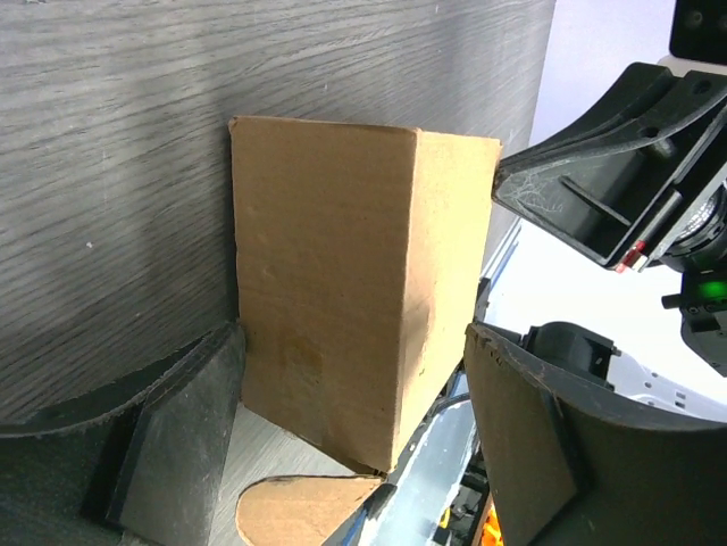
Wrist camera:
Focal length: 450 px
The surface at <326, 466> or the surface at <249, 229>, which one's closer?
The surface at <249, 229>, I think.
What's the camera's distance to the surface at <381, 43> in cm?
Its depth is about 20.1 centimeters.
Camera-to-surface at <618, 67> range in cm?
It's 54.3 centimeters away.
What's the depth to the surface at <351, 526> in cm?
It's about 35.0 centimeters away.
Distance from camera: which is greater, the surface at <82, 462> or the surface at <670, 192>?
The surface at <670, 192> is the farther one.
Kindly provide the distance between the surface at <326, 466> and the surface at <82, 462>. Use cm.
Close to 23.8 centimeters.
